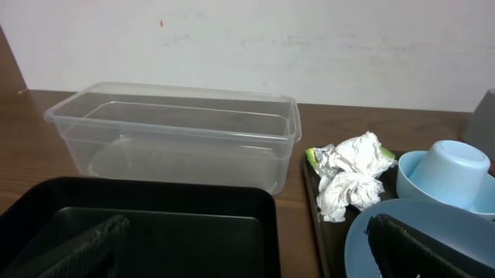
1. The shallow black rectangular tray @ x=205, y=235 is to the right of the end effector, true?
Nope.
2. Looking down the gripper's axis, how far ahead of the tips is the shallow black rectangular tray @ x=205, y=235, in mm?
Looks like 132 mm.
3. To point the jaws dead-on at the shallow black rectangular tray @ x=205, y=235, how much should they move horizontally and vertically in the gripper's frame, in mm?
Move the gripper 48 mm left and 147 mm down.
